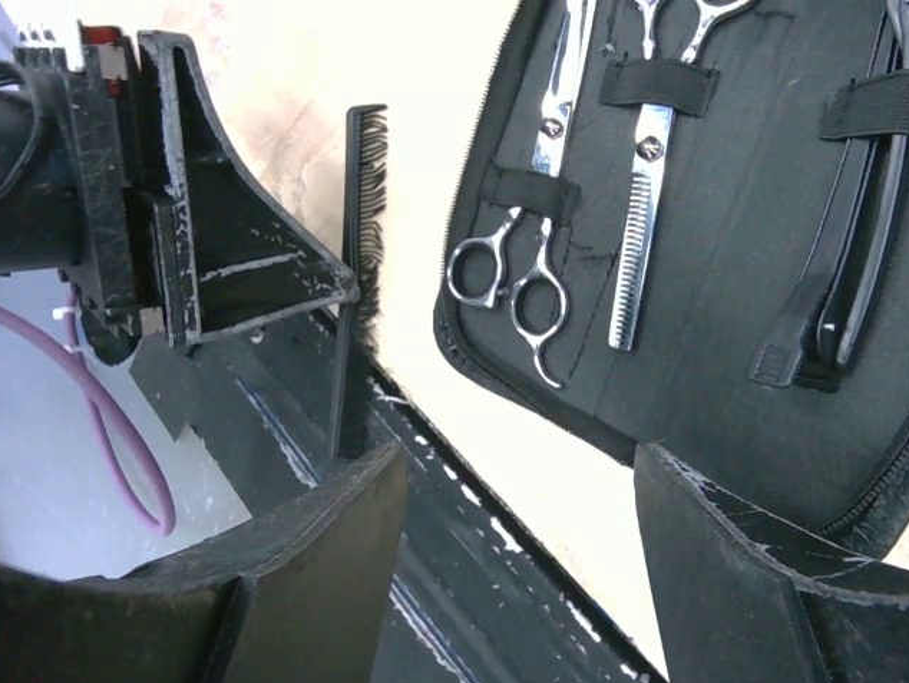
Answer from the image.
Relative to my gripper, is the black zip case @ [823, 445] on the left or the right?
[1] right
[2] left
1
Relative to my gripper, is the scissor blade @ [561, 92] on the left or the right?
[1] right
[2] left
1
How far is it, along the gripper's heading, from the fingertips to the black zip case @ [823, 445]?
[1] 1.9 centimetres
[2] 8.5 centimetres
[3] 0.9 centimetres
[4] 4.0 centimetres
1
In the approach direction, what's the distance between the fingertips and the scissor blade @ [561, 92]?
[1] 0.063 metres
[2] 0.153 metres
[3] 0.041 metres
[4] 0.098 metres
2
